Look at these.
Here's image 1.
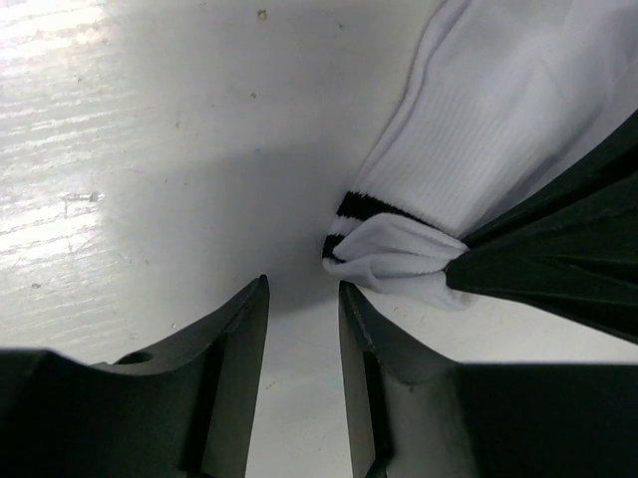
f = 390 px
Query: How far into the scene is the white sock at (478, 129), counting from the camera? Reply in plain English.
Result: Judging by eye, the white sock at (478, 129) is 154 mm from the camera.
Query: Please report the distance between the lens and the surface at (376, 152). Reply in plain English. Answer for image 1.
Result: The range from the camera to the surface at (376, 152) is 145 mm.
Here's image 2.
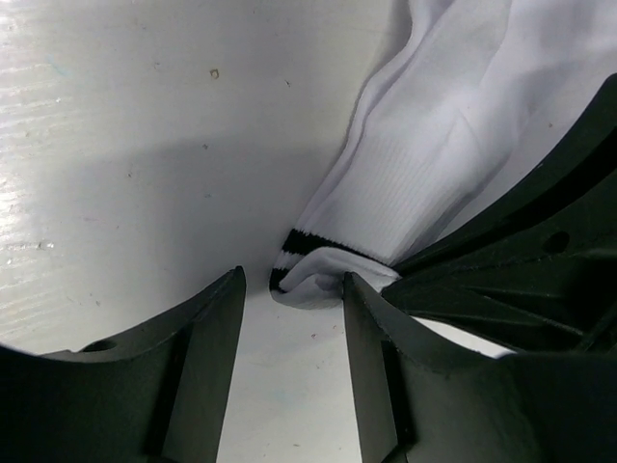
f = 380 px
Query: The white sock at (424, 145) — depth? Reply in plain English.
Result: Seen from the camera, the white sock at (424, 145) lies at a depth of 159 mm.
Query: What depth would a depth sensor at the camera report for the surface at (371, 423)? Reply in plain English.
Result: The surface at (371, 423) has a depth from the camera of 84 mm.
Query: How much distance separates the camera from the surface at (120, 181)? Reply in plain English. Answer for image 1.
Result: The camera sees the surface at (120, 181) at a depth of 121 mm.
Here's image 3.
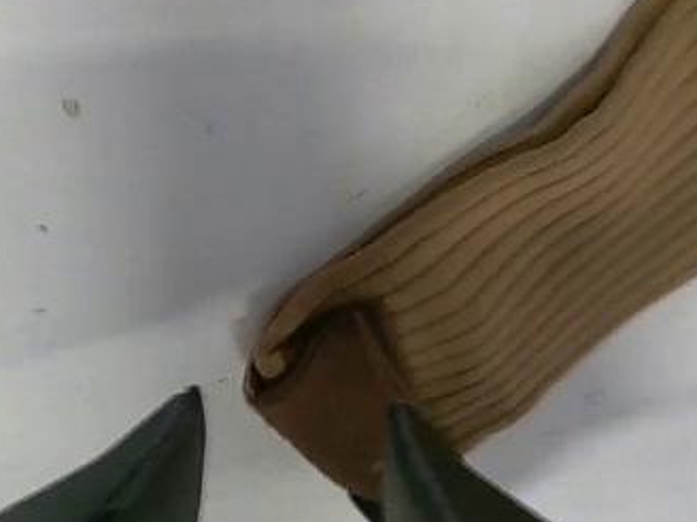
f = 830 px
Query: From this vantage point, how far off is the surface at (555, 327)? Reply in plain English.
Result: Relative to the camera, the surface at (555, 327) sits at a depth of 213 mm.
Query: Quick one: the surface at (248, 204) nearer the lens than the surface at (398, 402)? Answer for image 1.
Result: no
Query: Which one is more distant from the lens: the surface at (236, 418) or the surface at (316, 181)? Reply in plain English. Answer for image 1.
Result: For the surface at (236, 418) versus the surface at (316, 181), the deeper object is the surface at (316, 181).
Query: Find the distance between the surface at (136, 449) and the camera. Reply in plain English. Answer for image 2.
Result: From the lens, the surface at (136, 449) is about 66 mm away.
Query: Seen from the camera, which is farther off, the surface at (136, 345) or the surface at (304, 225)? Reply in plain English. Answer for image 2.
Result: Ranking the surface at (136, 345) and the surface at (304, 225) by depth, the farther comes out as the surface at (304, 225).
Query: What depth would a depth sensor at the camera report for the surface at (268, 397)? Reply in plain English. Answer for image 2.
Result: The distance between the lens and the surface at (268, 397) is 193 mm.
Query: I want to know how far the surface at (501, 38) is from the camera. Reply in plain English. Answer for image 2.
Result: The image puts the surface at (501, 38) at a depth of 151 mm.
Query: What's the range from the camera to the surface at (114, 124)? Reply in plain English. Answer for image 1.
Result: The distance from the camera to the surface at (114, 124) is 114 mm.
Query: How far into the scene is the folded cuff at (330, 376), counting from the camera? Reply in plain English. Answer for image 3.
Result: The camera sees the folded cuff at (330, 376) at a depth of 182 mm.
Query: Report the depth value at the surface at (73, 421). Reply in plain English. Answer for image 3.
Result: Looking through the camera, the surface at (73, 421) is about 171 mm away.
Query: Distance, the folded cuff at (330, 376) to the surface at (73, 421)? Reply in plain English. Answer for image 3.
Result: A straight line from the folded cuff at (330, 376) to the surface at (73, 421) would be 55 mm long.
